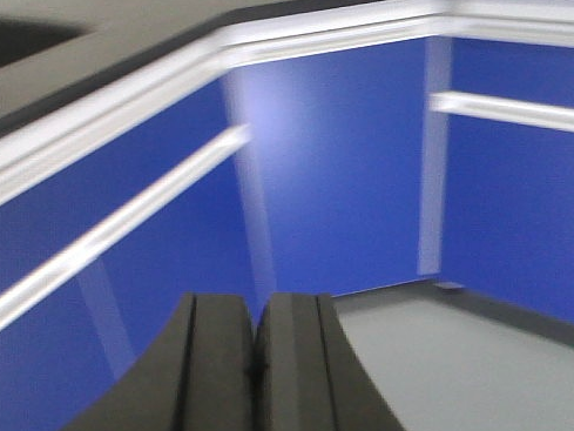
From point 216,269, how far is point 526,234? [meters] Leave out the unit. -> 0.632
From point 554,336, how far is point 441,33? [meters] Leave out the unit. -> 0.704
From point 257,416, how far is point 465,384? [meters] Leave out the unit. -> 1.225
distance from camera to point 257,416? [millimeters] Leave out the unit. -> 85
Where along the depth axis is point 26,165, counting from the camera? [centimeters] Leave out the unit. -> 64.9
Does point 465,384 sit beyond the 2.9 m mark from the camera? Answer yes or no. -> no
